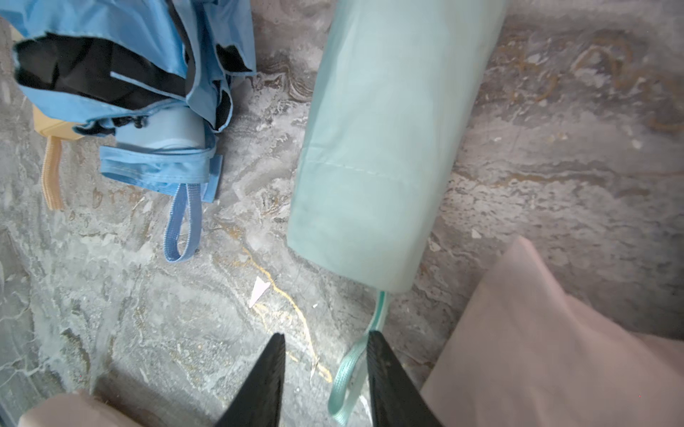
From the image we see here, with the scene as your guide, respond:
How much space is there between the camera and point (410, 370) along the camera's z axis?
0.395 feet

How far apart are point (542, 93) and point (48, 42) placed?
0.783 feet

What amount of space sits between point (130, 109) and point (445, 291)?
181 millimetres

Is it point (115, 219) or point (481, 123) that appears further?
point (115, 219)

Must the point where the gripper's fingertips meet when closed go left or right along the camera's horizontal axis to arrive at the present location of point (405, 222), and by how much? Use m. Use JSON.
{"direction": "right", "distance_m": 0.028}

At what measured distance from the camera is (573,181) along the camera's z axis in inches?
4.20

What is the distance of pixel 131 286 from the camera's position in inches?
7.20

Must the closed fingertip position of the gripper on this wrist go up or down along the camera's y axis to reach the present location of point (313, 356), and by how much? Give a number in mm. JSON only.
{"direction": "down", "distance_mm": 26}

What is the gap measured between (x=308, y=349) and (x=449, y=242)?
3.75 inches

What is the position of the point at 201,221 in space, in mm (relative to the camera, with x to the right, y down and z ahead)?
(-83, 6, 155)

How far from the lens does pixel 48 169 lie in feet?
0.648

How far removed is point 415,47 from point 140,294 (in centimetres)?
22.8

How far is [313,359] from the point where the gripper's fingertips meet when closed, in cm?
5.1

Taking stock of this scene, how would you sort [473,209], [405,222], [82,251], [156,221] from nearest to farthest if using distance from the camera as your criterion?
[405,222] → [473,209] → [156,221] → [82,251]

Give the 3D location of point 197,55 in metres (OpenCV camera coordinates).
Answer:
(-0.071, -0.077, 0.128)

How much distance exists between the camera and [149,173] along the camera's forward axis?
0.453 ft

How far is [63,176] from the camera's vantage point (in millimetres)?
219

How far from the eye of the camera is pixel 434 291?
0.393 feet

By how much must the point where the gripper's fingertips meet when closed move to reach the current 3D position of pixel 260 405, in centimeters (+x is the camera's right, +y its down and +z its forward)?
(-2.0, -0.1, -3.0)

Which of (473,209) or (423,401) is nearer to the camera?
(423,401)

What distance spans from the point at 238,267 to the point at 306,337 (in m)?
0.060

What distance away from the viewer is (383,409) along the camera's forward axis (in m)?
0.076

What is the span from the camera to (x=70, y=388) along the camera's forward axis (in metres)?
0.196

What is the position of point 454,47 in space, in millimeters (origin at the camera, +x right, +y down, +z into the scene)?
(45, -55, 87)

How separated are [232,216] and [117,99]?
80mm

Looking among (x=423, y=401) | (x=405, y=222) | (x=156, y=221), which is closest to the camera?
(x=423, y=401)

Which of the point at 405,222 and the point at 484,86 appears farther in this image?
the point at 484,86
